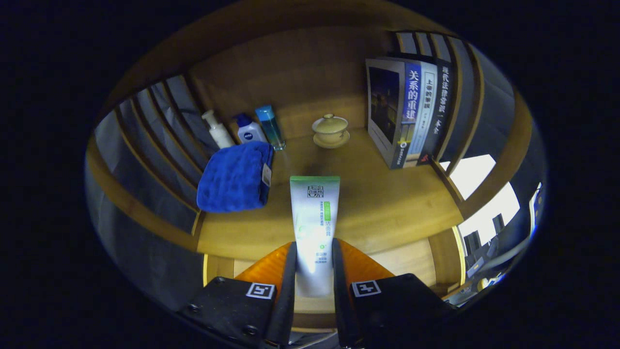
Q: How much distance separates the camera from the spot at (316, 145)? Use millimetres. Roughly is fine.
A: 423 mm
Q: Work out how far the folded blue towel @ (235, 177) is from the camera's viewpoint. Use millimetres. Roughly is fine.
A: 305 mm
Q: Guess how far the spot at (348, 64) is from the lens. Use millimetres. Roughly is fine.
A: 275 mm
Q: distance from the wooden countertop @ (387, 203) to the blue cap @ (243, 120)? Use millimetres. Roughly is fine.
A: 395 mm
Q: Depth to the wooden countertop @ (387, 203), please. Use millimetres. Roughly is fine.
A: 263 mm
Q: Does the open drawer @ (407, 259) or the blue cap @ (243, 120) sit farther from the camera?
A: the blue cap
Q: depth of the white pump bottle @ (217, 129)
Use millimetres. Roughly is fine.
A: 355 mm
